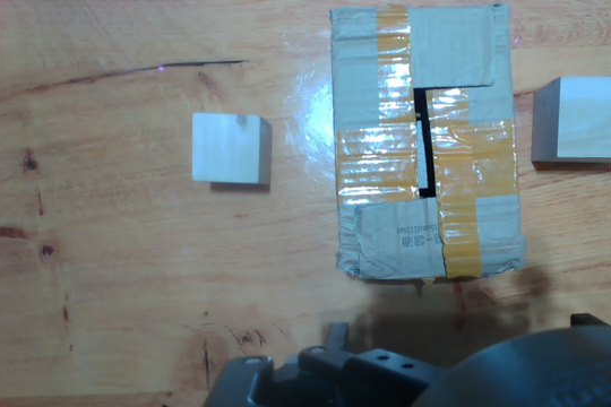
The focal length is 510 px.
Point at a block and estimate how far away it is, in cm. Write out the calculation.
Pixel: (587, 106)
Edges: (588, 77), (588, 162)
Span in the image = 162 - 77 = 85 px
Actual span ≈ 6.0 cm
Distance from the camera = focal length × actual span / span in the image = 510 × 6.0 / 85 = 36.0 cm
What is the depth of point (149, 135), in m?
0.42
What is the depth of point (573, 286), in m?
0.43
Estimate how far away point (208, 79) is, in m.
0.42
